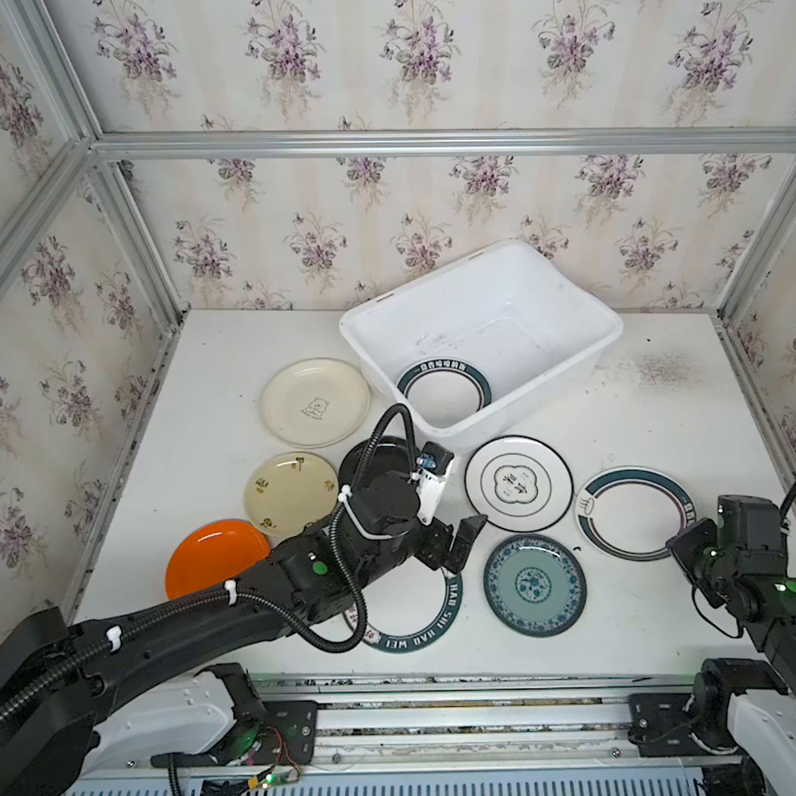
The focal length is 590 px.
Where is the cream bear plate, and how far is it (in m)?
(311, 402), 1.081 m
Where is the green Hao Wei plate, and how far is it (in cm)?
(415, 605), 84.0 cm
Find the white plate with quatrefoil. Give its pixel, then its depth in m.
(519, 483), 0.973 m
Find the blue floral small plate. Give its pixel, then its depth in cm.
(534, 586), 86.4 cm
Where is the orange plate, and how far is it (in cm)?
(201, 561), 87.7 cm
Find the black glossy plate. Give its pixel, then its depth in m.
(384, 476), 0.619 m
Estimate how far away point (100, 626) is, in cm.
44.4
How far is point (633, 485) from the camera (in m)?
0.965
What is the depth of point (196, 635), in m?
0.477
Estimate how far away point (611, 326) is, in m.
1.035
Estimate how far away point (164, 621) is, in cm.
47.2
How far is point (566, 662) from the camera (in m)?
0.814
